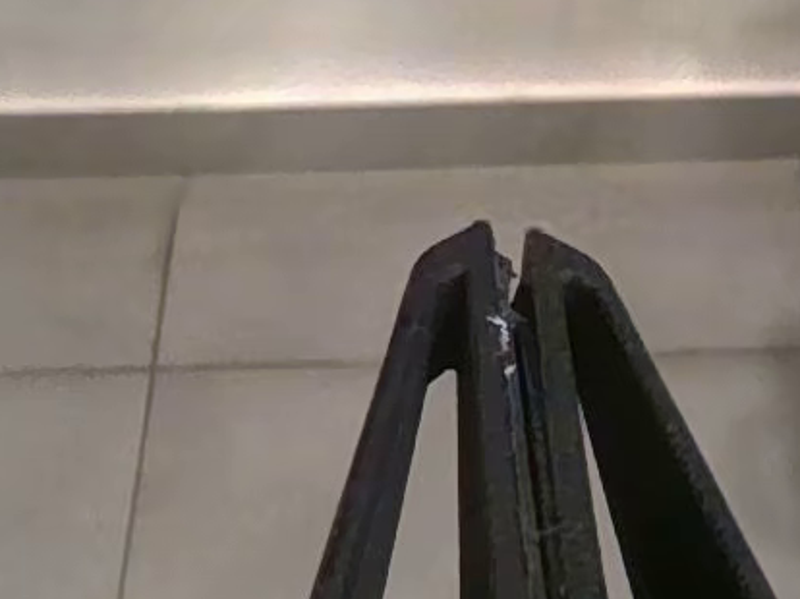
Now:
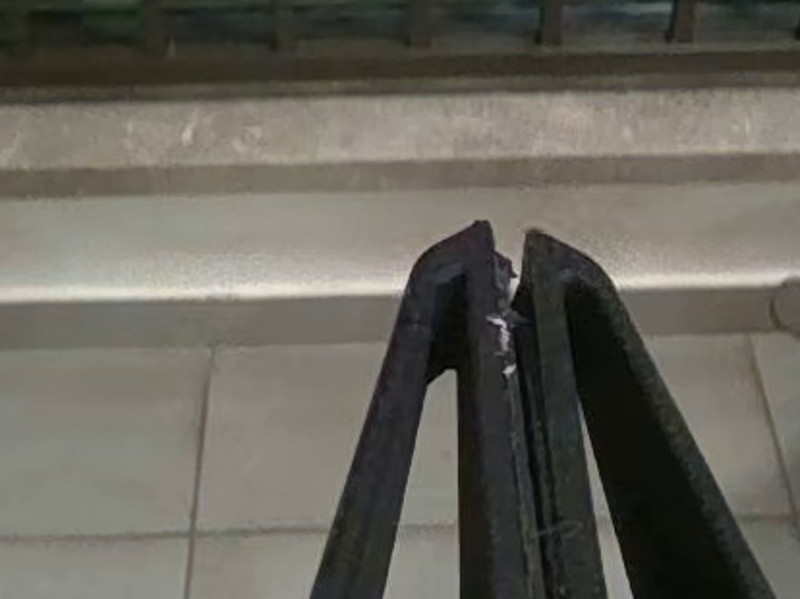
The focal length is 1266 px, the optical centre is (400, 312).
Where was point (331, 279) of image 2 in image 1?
[318, 83]
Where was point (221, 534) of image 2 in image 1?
[187, 369]
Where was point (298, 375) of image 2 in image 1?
[280, 205]
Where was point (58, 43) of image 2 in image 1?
out of view
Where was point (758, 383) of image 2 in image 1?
out of view
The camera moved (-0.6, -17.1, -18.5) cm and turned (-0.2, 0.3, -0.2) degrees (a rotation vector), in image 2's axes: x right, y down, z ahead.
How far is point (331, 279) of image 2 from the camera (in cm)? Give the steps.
Match in image 1: (318, 83)
Lens distortion: small
Without the rotation = (318, 83) rotated by (0.2, -0.3, 0.2) degrees = (312, 78)
Parallax in y = 78 − 279 = -201 px
Pixels from centre = 78 − 312 = -234 px
Depth = (focal length × move down − pixels from centre × move ahead) ÷ parallax = (1266 × (-17.1) − (-234) × (-18.5)) ÷ (-201) = (-21648.6 − 4329) ÷ (-201) = -25977.6 ÷ (-201) = 129.2 cm
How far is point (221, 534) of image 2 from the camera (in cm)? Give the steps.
Match in image 1: (187, 369)
Lens distortion: small
Without the rotation = (187, 369) rotated by (0.2, -0.3, 0.2) degrees = (180, 364)
Parallax in y = 364 − 534 = -170 px
Pixels from centre = 364 − 312 = 52 px
Depth = (focal length × move down − pixels from centre × move ahead) ÷ parallax = (1266 × (-17.1) − 52 × (-18.5)) ÷ (-170) = (-21648.6 − (-962)) ÷ (-170) = -20686.6 ÷ (-170) = 121.7 cm
